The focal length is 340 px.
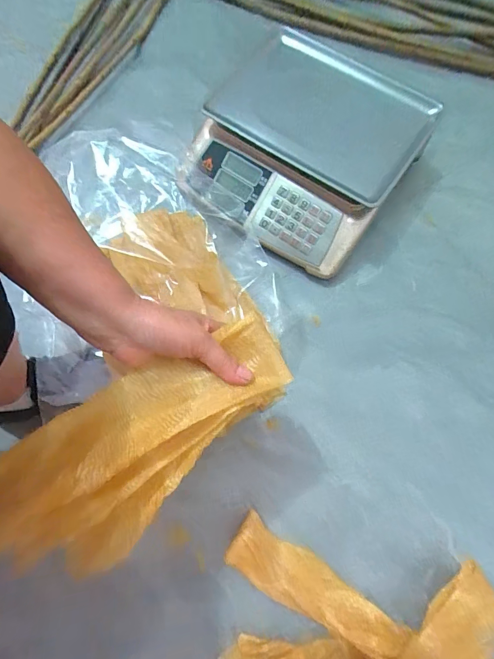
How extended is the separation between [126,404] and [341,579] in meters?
0.374

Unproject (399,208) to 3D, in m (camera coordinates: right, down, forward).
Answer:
(0.272, -0.216, 0.604)

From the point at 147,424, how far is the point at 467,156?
74.9cm

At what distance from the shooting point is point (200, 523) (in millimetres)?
478

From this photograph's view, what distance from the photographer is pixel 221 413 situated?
0.300 m

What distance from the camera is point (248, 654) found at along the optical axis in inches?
16.76

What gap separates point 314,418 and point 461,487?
220mm

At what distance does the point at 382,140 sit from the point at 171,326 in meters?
0.504

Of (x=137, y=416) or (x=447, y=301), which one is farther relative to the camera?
(x=447, y=301)

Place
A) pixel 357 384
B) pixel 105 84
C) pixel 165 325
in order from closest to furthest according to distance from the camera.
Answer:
pixel 165 325, pixel 357 384, pixel 105 84

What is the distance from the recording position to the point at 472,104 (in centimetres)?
67.3

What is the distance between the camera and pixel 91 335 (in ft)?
0.932

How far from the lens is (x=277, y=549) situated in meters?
0.453

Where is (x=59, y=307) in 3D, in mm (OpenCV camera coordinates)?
(-153, -18, 276)

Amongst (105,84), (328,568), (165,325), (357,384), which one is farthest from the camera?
(105,84)

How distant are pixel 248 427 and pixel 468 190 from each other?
0.603m

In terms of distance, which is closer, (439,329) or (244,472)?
(244,472)

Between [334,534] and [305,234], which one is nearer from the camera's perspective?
[334,534]

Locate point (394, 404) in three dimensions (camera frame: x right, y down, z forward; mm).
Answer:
(229, 116, 528)

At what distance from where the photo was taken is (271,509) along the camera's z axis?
1.603ft

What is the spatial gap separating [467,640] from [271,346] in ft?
1.434

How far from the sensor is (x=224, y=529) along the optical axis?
1.568ft

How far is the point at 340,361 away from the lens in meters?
0.546
